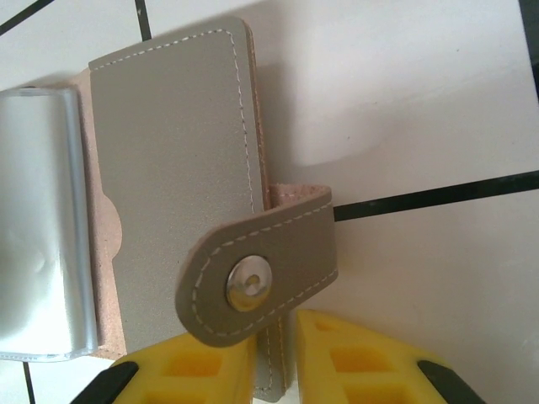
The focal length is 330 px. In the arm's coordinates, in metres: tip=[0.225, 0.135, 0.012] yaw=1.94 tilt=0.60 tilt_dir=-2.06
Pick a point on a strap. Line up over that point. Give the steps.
Strap: at (262, 279)
Spot straight below the gripper: (276, 328)
Error right in the image ≈ 0.011 m (measured parallel to the ground, though from here the point appears left of the landing spot)
Error up in the image ≈ 0.021 m
Image right, in the arm's axes = (cos(yaw), sin(yaw)) = (cos(1.94), sin(1.94)) = (-0.361, 0.933)
Image up, in the arm's axes = (-sin(yaw), cos(yaw)) = (-0.933, -0.361)
Move = error right × image right + error up × image up = 0.011 × (-0.361, 0.933) + 0.021 × (-0.933, -0.361) = (-0.024, 0.003) m
New position = tip + move = (0.225, 0.135) + (-0.024, 0.003) = (0.201, 0.138) m
Length of the move = √((-0.024)² + 0.003²) = 0.024 m
Lined up before the move (within 0.02 m)? 0.024 ≥ 0.02, so no
